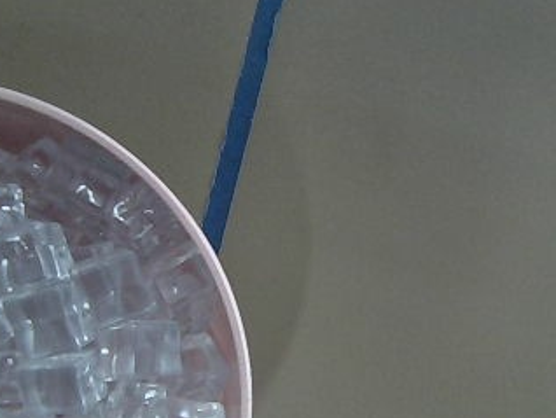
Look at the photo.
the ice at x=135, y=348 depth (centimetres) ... 30
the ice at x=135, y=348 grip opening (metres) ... 0.02
